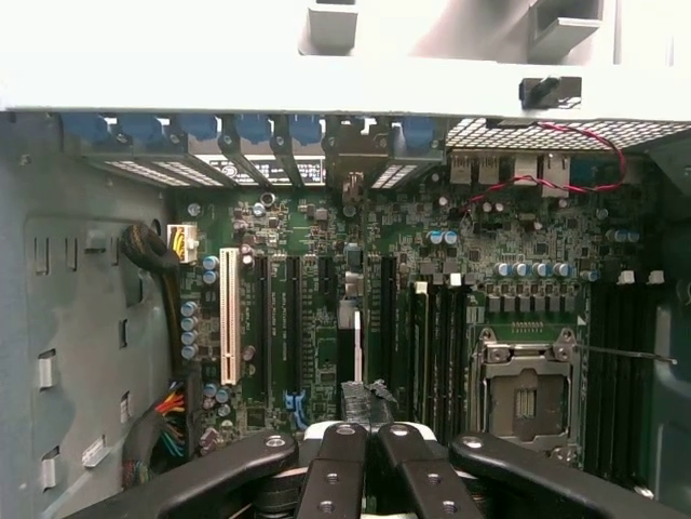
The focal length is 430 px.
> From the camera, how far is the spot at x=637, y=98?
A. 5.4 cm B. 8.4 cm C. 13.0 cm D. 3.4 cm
C.
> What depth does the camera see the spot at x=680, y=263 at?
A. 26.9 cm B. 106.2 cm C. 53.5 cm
A.
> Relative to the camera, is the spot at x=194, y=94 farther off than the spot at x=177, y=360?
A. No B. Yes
A.
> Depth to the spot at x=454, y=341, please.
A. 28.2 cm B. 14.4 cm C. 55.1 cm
A.
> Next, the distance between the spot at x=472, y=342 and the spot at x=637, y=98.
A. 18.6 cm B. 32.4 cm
A.
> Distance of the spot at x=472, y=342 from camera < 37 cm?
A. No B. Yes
B.
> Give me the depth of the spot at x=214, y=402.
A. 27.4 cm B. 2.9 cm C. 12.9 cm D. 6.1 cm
A.
